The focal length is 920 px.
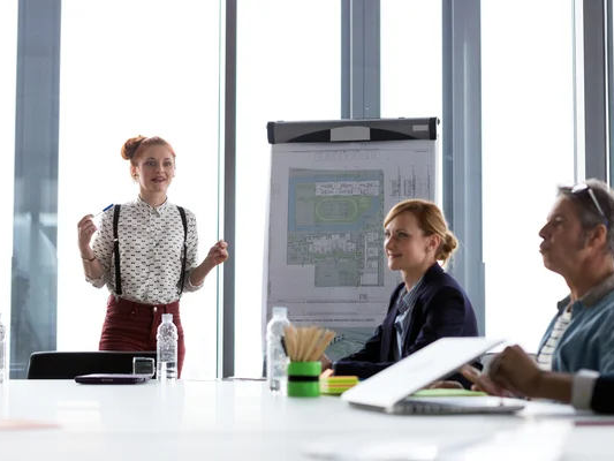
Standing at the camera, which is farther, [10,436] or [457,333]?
[457,333]

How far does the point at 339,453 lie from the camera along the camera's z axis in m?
1.16

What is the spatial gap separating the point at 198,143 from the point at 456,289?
7.59ft

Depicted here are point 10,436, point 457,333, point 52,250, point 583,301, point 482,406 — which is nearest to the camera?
point 10,436

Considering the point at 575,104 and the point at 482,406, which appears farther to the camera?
the point at 575,104

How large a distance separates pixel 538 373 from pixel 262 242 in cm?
353

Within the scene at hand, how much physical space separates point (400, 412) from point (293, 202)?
295 centimetres

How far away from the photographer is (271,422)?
1.59 m

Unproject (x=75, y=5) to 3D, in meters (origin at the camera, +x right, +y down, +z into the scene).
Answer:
(-1.31, -1.27, 5.21)

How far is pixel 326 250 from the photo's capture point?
4.49 m

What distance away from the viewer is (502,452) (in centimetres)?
114

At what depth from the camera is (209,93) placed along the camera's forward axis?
5.18 m

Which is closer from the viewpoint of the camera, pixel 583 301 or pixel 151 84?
pixel 583 301

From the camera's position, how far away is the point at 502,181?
5.16 m

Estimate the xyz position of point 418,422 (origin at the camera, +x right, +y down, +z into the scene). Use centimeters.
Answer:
(19, 32, 153)

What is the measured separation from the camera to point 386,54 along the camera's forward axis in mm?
5236

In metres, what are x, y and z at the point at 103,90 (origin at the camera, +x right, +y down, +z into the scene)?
(-1.14, -0.78, 5.15)

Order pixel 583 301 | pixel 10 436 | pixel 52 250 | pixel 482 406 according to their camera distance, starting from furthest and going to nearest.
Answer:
pixel 52 250 → pixel 583 301 → pixel 482 406 → pixel 10 436

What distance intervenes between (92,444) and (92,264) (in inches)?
116

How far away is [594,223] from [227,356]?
10.0 ft

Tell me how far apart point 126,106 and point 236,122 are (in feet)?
2.03

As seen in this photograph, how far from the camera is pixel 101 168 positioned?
16.8 feet

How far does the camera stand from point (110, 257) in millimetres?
4307
